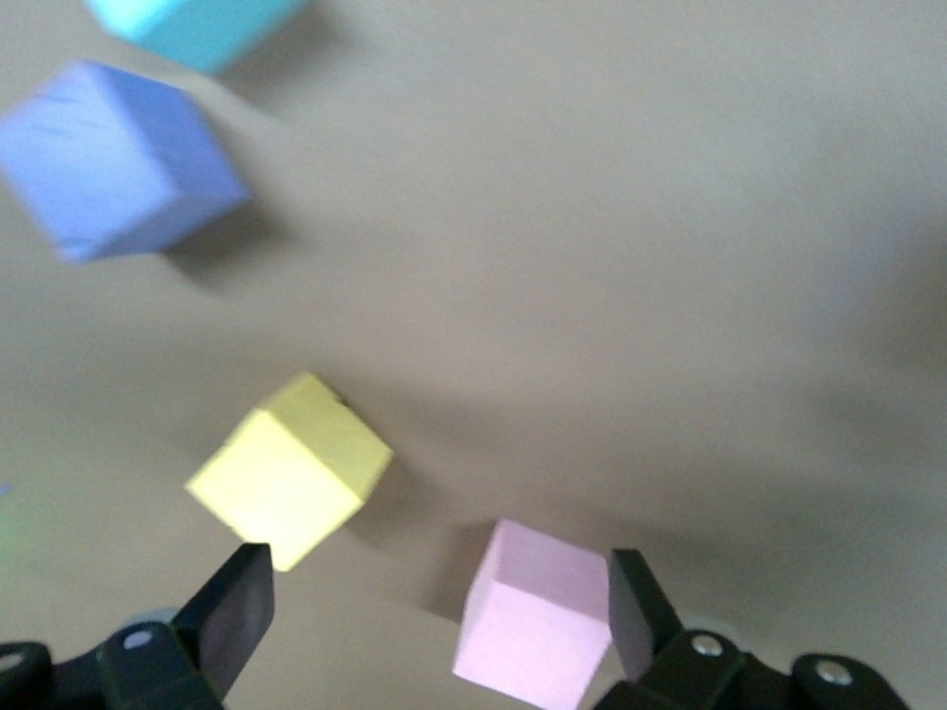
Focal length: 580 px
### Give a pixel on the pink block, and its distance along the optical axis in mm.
<536, 620>, 261 mm

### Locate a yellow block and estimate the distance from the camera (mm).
<289, 472>, 258 mm

